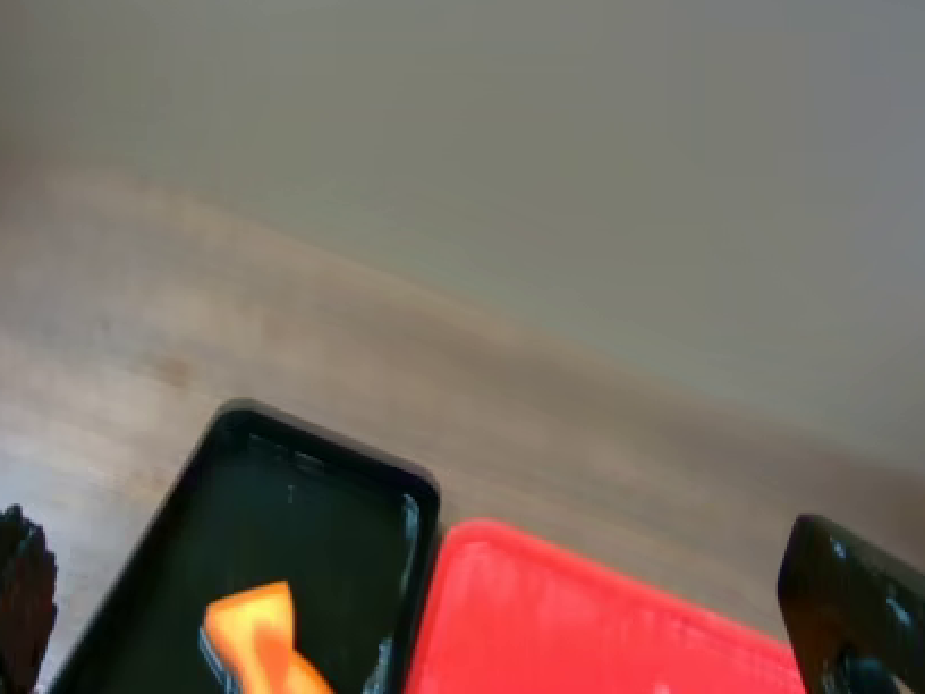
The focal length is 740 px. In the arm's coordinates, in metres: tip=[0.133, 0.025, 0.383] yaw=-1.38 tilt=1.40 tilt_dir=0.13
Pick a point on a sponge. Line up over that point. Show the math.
Sponge: at (266, 647)
Where the gripper would land: below the picture
Gap right in the picture: about 0.024 m
Gap up in the picture: about 0.174 m
Picture right, in the arm's axes = (cos(yaw), sin(yaw)) = (cos(-1.38), sin(-1.38)) = (0.190, -0.982)
Picture up, in the arm's axes = (-sin(yaw), cos(yaw)) = (0.982, 0.190)
Move = gap right * picture right + gap up * picture up = 0.024 * (0.190, -0.982) + 0.174 * (0.982, 0.190) = (0.175, 0.009) m
Goal = tip + move = (0.133, 0.025) + (0.175, 0.009) = (0.308, 0.034) m
Distance to move = sqrt(0.175^2 + 0.009^2) = 0.175 m
Already lined up (within 0.02 m)? 0.175 >= 0.02, so no
